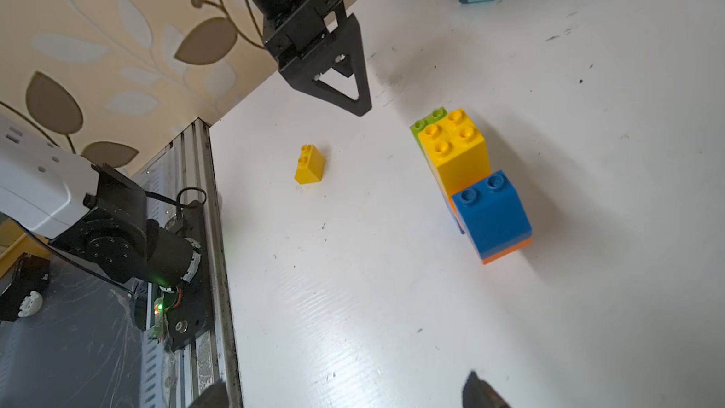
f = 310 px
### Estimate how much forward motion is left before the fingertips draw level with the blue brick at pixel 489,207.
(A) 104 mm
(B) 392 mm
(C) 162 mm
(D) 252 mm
(A) 104 mm

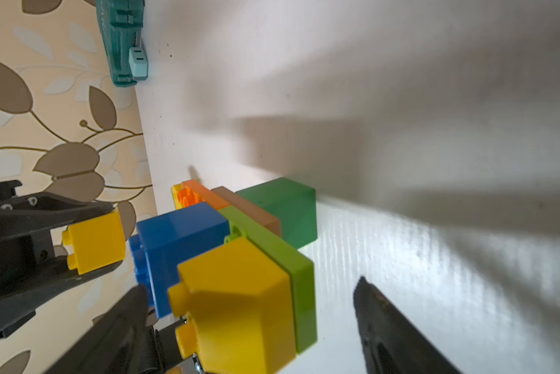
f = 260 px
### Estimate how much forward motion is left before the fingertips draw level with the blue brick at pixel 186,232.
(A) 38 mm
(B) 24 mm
(B) 24 mm

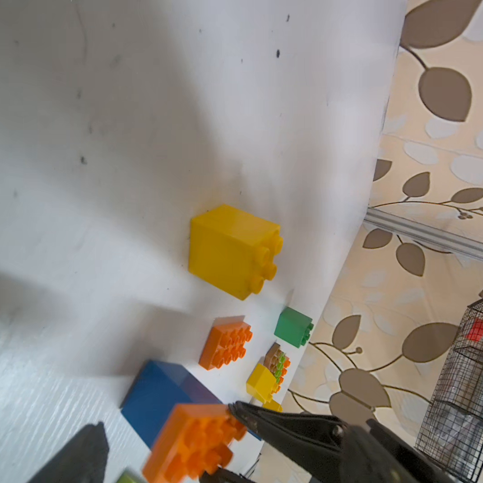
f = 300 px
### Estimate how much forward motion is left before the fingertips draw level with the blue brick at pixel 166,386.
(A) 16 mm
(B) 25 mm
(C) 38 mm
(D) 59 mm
(D) 59 mm

